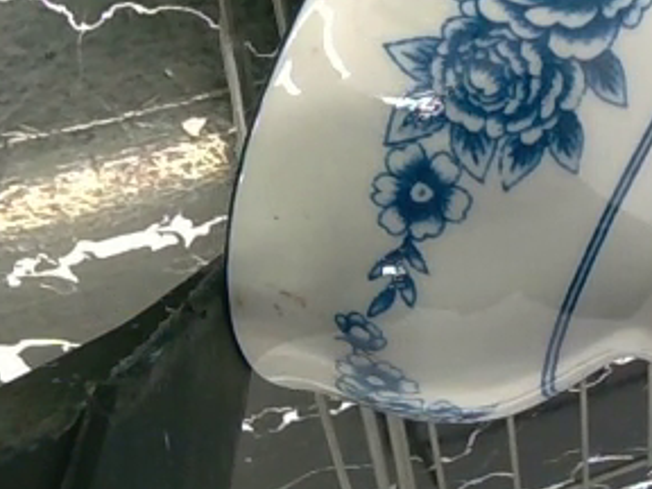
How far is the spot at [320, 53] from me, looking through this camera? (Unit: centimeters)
10.7 cm.

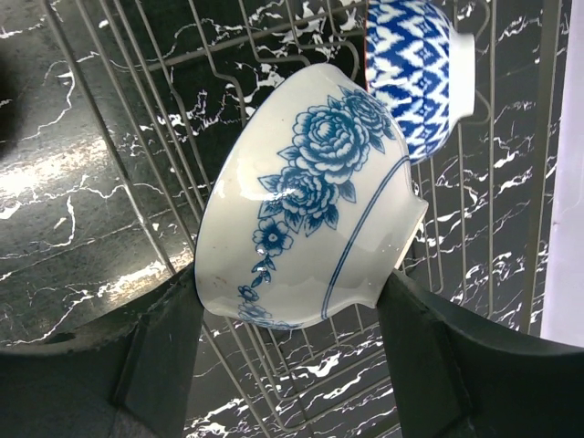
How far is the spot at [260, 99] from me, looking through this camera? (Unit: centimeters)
27.5 cm.

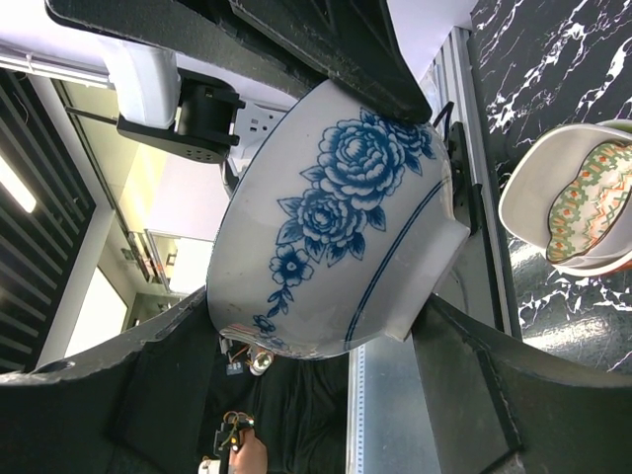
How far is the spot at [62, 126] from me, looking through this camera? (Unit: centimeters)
323.7 cm.

